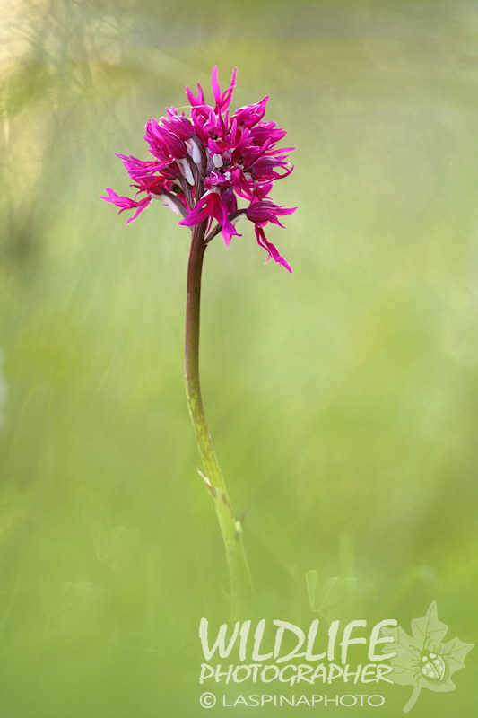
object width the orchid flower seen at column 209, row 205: 6.4 centimetres.
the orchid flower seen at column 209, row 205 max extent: 21.0 centimetres.
